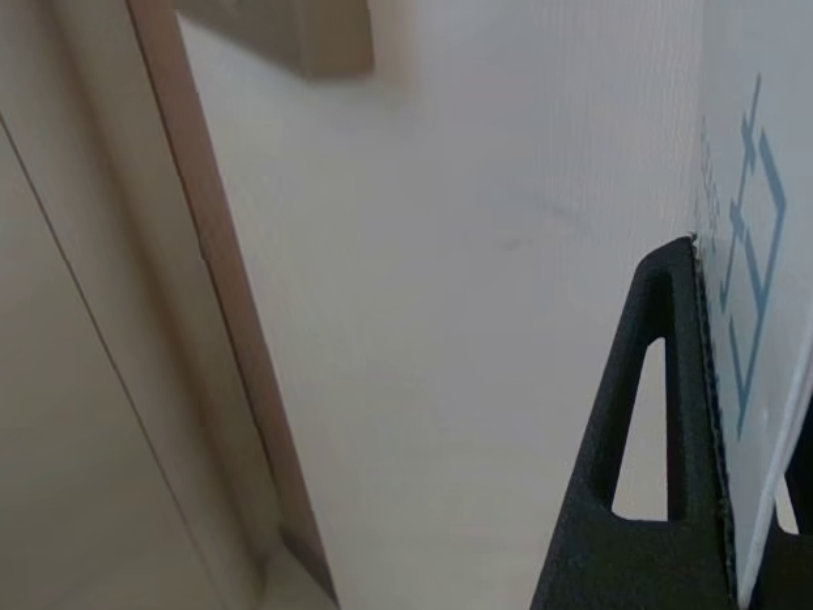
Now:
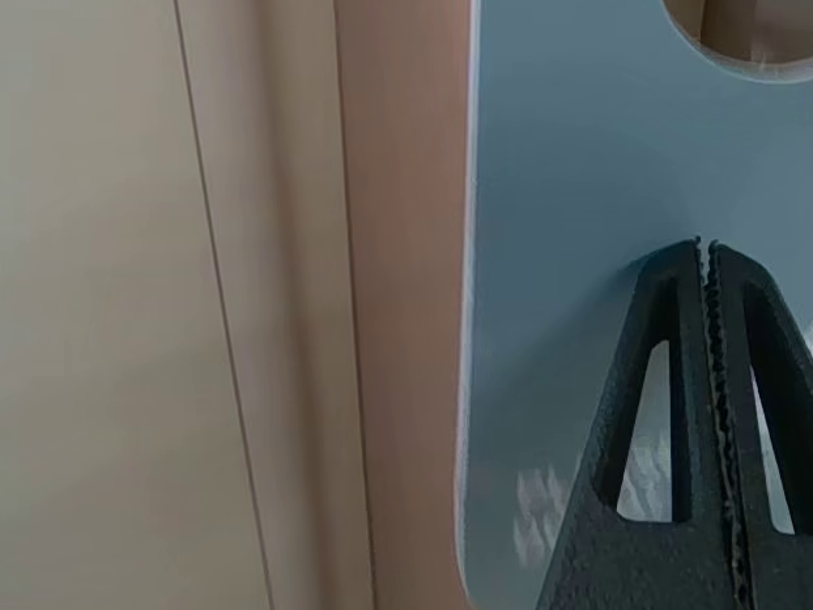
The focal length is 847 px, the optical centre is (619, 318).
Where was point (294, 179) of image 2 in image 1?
out of view
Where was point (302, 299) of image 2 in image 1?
[74, 86]
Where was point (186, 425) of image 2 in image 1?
out of view
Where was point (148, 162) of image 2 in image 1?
out of view
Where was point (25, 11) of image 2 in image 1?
out of view
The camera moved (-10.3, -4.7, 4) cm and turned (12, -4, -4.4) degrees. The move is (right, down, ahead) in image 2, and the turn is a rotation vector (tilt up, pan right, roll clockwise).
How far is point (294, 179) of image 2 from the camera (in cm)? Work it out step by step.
Same point in image 1: out of view, so can't triangulate
Estimated depth: about 53.4 cm
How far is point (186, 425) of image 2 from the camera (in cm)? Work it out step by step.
Same point in image 1: out of view, so can't triangulate
Estimated depth: about 52.1 cm
